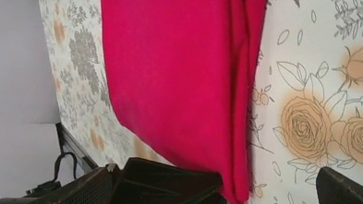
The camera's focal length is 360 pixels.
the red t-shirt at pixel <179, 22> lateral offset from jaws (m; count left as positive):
+0.027
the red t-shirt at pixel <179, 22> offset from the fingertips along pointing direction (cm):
15.4
